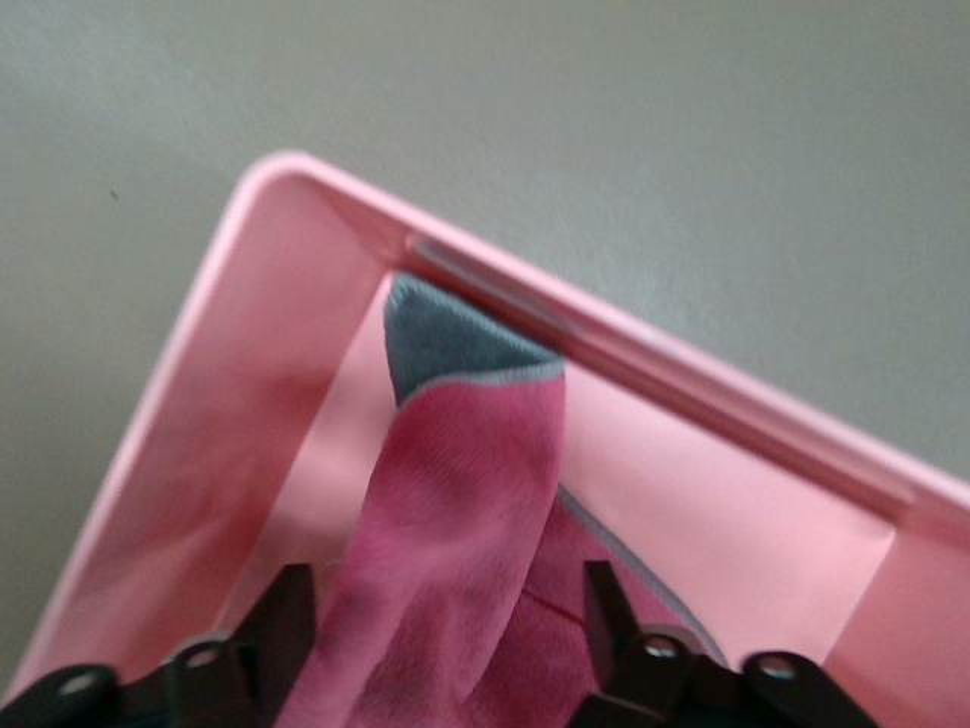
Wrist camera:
### From the wrist camera view, how far is the cloth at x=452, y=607 from the fingertips in cm?
2.8 cm

